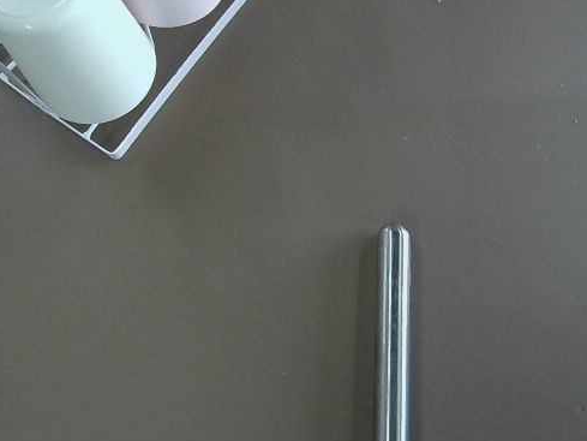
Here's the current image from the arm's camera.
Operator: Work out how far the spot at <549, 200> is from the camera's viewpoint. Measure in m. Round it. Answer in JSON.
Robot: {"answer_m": 0.43}
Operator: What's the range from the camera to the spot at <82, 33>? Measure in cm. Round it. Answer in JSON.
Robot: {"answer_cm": 28}
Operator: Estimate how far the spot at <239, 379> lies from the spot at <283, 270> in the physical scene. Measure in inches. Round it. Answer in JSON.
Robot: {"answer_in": 3}
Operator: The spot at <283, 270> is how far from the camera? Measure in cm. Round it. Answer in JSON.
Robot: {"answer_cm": 41}
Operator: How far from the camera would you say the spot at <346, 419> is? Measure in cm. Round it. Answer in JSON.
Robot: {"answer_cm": 40}
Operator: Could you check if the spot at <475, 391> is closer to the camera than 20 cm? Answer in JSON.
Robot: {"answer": false}
